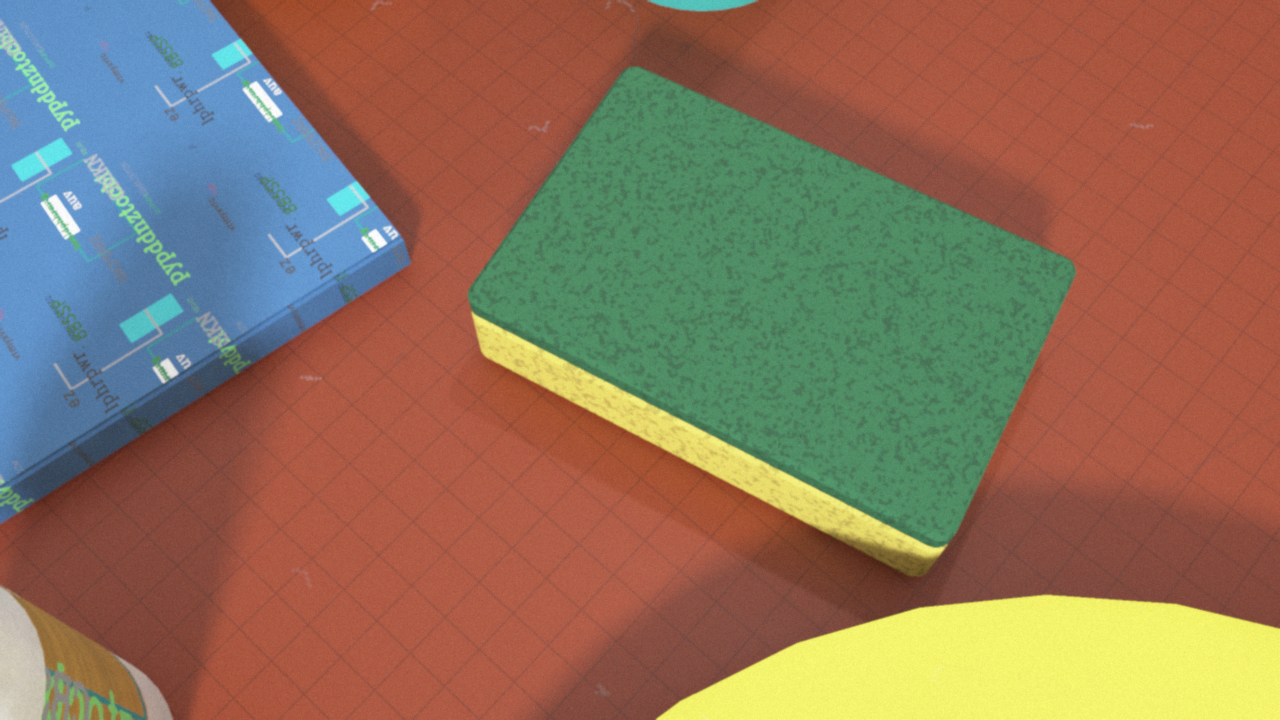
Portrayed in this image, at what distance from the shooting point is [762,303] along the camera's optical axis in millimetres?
245

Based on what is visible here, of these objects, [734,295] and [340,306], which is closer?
[734,295]

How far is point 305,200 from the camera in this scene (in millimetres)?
273

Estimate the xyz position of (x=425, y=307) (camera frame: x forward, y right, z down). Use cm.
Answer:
(27.4, -4.7, -1.1)

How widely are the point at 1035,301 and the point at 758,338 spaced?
0.055 metres

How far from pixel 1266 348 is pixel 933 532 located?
100 millimetres

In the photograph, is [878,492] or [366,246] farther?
[366,246]

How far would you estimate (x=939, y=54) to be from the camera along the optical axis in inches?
12.00

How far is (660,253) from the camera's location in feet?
0.820

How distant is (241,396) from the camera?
0.264 meters

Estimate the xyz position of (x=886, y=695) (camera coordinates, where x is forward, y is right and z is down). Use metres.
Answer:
(0.217, 0.043, 0.058)

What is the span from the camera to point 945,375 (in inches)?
9.39

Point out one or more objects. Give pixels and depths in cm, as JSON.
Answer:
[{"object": "sponge", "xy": [773, 315], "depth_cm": 24.4}]

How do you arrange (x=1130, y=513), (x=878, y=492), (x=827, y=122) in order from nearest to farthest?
(x=878, y=492) → (x=1130, y=513) → (x=827, y=122)

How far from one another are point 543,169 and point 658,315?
0.208 feet

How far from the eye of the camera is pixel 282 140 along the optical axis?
28.0cm

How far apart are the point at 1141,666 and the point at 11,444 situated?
0.217m

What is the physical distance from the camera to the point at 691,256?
0.250 meters
